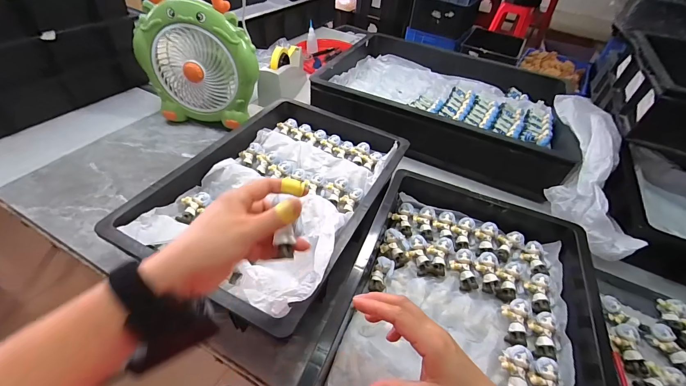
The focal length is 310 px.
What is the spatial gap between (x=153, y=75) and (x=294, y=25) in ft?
2.11

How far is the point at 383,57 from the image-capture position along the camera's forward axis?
0.97m

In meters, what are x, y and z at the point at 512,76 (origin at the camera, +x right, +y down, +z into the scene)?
(0.474, -0.328, 0.868)

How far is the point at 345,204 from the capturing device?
552 millimetres

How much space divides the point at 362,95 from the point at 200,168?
1.259ft

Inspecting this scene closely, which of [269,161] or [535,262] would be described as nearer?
[535,262]

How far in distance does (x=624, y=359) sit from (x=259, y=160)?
0.65 meters

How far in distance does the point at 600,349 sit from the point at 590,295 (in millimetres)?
72

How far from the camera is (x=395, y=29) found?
2.30 m

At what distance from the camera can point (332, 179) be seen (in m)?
0.59

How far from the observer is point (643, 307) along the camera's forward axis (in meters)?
0.47

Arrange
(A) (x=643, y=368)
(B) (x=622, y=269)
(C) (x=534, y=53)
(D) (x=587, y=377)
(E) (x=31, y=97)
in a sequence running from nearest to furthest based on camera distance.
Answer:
(D) (x=587, y=377)
(A) (x=643, y=368)
(B) (x=622, y=269)
(E) (x=31, y=97)
(C) (x=534, y=53)

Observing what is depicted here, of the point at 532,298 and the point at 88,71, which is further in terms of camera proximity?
the point at 88,71

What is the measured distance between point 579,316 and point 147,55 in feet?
2.95

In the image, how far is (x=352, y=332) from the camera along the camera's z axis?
16.10 inches

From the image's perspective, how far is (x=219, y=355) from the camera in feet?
1.35

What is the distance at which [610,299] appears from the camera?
463mm

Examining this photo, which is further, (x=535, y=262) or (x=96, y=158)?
(x=96, y=158)

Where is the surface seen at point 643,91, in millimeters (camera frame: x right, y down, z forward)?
(604, -205, 623)

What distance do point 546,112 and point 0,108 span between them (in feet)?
4.08

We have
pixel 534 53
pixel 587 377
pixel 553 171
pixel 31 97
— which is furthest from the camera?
pixel 534 53

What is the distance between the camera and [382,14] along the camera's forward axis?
2.29 metres

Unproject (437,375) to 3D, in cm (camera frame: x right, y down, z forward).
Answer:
(7.9, 15.2, 25.7)
